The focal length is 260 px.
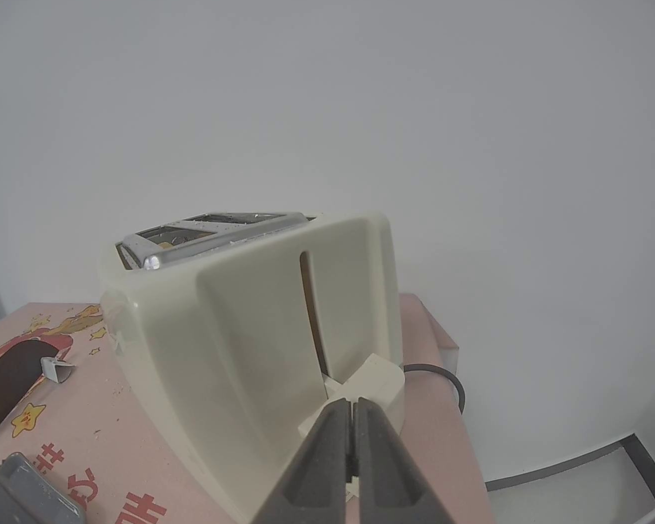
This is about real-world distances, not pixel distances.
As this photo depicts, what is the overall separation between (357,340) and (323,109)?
0.963 ft

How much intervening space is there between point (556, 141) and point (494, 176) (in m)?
0.11

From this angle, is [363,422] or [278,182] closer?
[363,422]

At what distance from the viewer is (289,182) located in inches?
13.12

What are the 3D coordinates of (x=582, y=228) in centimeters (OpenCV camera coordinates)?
(37.4, -5.4, 27.5)

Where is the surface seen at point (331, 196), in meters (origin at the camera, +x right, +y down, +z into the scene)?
(0.005, -0.084, 0.331)

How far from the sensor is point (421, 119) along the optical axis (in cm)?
28.3

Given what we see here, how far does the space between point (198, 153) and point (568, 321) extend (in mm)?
638

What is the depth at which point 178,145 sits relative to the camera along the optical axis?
0.34 metres

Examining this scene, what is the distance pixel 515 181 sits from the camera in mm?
280

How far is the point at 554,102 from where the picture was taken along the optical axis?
236 millimetres

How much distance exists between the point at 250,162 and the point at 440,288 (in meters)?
0.31

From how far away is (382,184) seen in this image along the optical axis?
1.034ft

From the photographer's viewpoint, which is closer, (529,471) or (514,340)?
(514,340)

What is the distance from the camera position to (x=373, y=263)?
109 millimetres

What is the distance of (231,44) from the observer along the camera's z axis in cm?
28.6

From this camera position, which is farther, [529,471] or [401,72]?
[529,471]

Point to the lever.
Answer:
(369, 378)

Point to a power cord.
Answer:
(442, 371)
